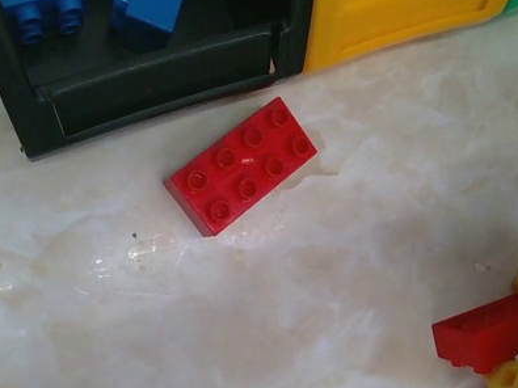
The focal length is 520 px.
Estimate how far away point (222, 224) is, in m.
0.224
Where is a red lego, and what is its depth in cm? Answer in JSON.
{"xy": [241, 169], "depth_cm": 22.7}
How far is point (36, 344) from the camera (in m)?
0.217
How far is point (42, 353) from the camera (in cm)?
21.8
